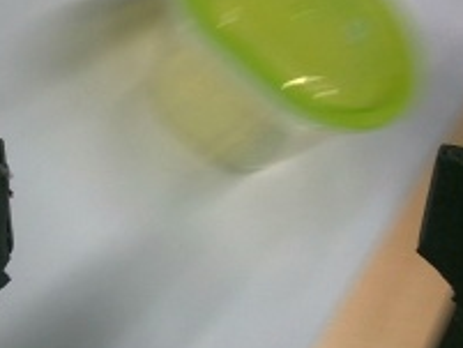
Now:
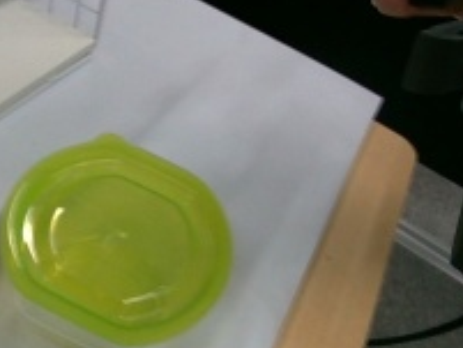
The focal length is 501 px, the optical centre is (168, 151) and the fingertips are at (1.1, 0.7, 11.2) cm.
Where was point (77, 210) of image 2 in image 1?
out of view
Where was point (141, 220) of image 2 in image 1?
[318, 13]
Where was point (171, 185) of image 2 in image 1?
out of view
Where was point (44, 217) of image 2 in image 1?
out of view
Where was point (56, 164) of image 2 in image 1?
out of view
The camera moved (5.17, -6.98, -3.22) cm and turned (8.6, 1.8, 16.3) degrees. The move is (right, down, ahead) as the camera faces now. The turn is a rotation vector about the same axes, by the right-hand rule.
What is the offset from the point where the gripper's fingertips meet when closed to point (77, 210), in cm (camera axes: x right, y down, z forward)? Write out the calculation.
Same point in image 1: out of view, so can't triangulate
Depth by eye ≈ 22.7 cm
Right of the camera = (x − centre x) × depth / focal length = (77 − 168) × 22.7 / 501 = -4.1 cm
Down from the camera = (y − centre y) × depth / focal length = (210 − 151) × 22.7 / 501 = 2.7 cm
From the fingertips = (right, down, depth) − fingertips = (-4.1, 2.7, 22.7) − (1.1, 0.7, 11.2) = (-5.2, 2.0, 11.5) cm
Between the fingers? no
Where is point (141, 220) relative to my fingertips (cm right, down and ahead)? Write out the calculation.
Same point in image 1: (318, 13)
Lens distortion: small
Without the rotation = (318, 13) rotated by (-8.6, -1.8, -16.3) degrees = (264, 59)
Shift in y = 59 − 220 = -161 px
Pixels from centre = 59 − 151 = -92 px
Depth = (focal length × move down − pixels from centre × move ahead) / shift = (501 × (-6.98) − (-92) × (-3.22)) / (-161) = (-3496.98 − 296.24) / (-161) = -3793.22 / (-161) = 23.6 cm
Right of the camera = (x − centre x) × depth / focal length = (141 − 168) × 23.6 / 501 = -1.3 cm
Down from the camera = (y − centre y) × depth / focal length = (220 − 151) × 23.6 / 501 = 3.3 cm
From the fingertips = (right, down, depth) − fingertips = (-1.3, 3.3, 23.6) − (1.1, 0.7, 11.2) = (-2.4, 2.6, 12.4) cm
Between the fingers? no
